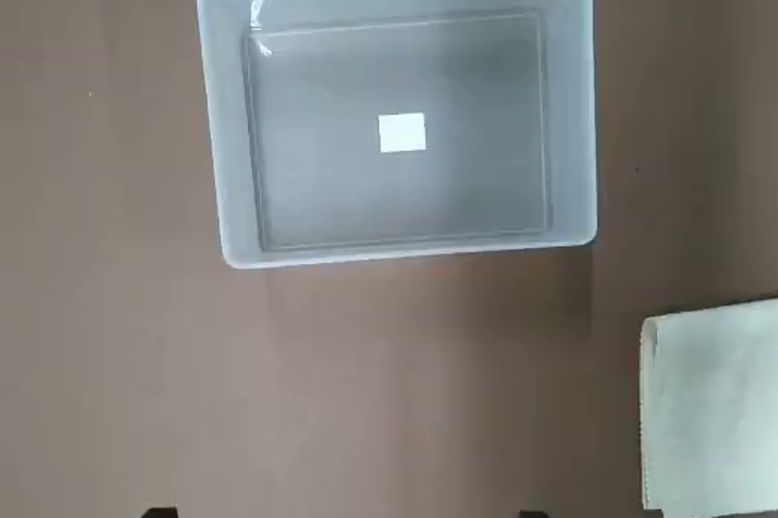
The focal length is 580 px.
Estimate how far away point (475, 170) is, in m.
0.587
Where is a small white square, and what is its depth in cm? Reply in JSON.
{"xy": [402, 130], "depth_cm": 58.1}
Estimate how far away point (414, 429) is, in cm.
62.1
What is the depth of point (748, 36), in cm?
56.6
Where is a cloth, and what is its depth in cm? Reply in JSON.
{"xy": [747, 384], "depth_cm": 59.9}
